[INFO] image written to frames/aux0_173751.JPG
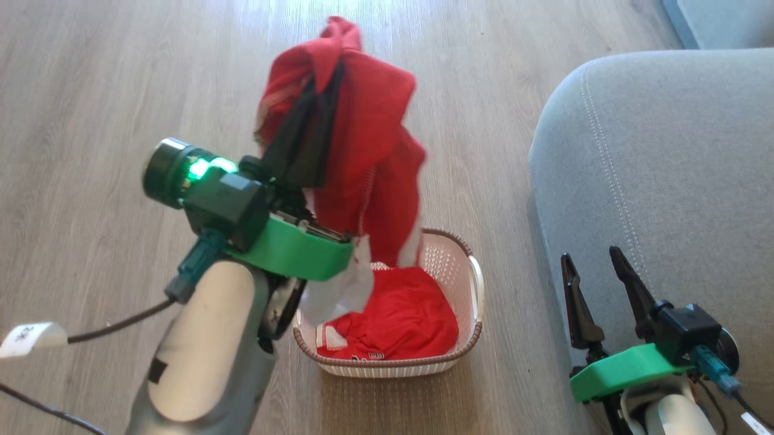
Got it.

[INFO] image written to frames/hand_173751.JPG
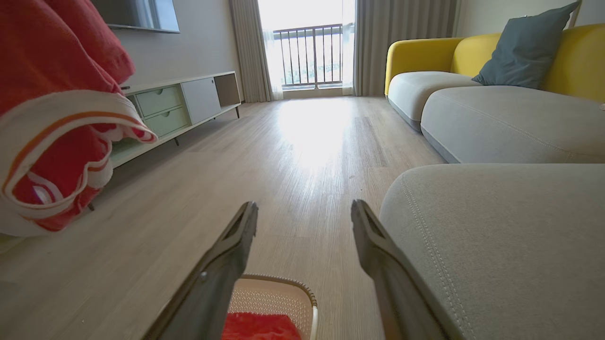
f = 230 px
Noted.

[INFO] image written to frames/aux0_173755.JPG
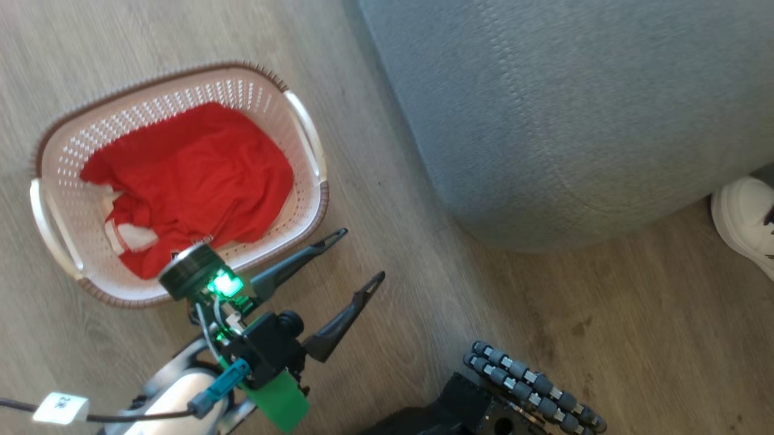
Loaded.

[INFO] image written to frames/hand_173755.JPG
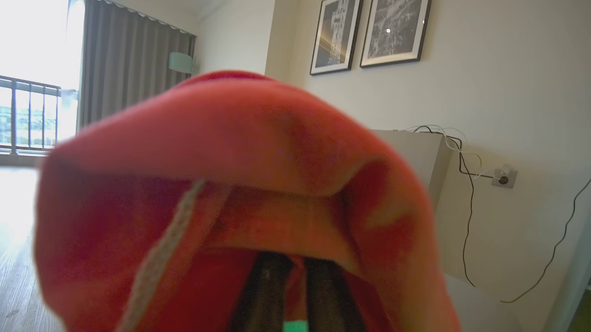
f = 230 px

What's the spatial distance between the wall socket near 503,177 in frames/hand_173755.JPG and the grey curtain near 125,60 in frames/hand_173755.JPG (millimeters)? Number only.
3634
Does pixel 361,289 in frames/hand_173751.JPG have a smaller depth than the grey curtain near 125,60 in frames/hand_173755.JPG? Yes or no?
yes
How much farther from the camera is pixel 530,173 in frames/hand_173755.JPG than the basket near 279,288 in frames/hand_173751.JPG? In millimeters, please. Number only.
445
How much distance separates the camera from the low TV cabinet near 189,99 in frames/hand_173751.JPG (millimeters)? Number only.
1671
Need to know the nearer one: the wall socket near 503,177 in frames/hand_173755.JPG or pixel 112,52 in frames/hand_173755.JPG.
wall socket near 503,177 in frames/hand_173755.JPG
